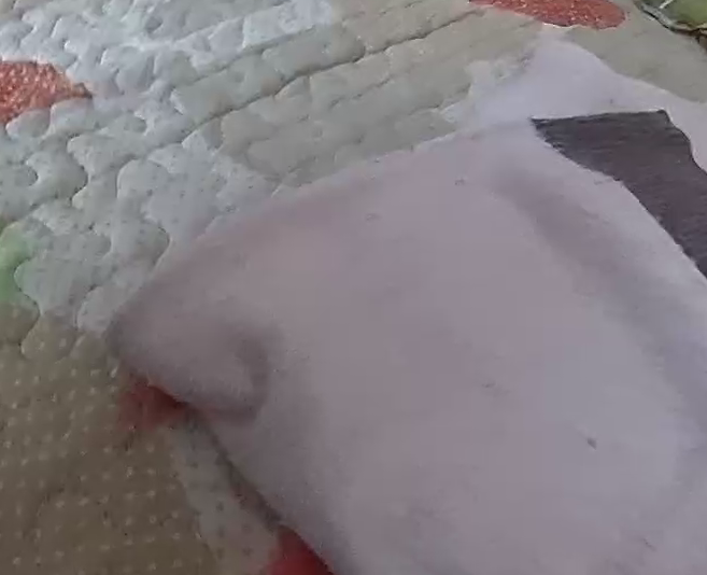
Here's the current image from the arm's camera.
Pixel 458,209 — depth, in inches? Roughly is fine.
7 inches
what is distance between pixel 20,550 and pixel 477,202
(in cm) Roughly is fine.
15 centimetres
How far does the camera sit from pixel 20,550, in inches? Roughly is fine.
5 inches
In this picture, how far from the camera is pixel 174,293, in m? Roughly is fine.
0.14 metres
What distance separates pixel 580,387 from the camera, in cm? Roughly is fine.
15 centimetres
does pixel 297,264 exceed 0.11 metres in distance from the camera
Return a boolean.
true
